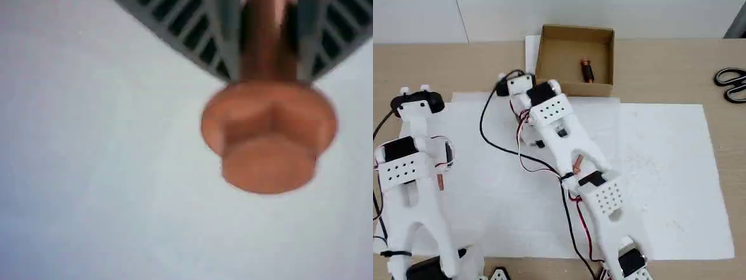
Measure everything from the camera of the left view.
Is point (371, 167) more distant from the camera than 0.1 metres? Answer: yes
